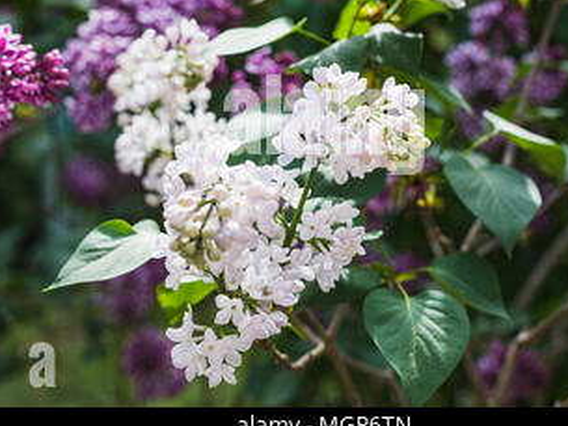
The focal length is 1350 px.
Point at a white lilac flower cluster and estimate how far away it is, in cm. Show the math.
Location: (274, 214)
Opposite edges: (174, 363), (390, 80)
Span in the image = √((390 - 174)² + (363 - 80)²) = 356 px
Real span ≈ 14.7 cm
Depth = focal length · real span / span in the image = 1350 · 14.7 / 356 = 55.7 cm
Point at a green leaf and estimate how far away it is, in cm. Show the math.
Location: (418, 337)
Opposite edges: (386, 289), (444, 382)
Span in the image = √((444 - 386)² + (382 - 289)²) = 110 px
Real span ≈ 4.9 cm
Depth = focal length · real span / span in the image = 1350 · 4.9 / 110 = 60.1 cm
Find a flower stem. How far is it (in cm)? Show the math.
Location: (300, 209)
Opposite edges: (285, 246), (315, 166)
Span in the image = √((315 - 285)² + (246 - 166)²) = 85 px
Real span ≈ 3.7 cm
Depth = focal length · real span / span in the image = 1350 · 3.7 / 85 = 58.8 cm
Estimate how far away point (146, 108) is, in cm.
69.9
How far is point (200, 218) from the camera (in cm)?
52.7
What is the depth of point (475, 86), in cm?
88.9
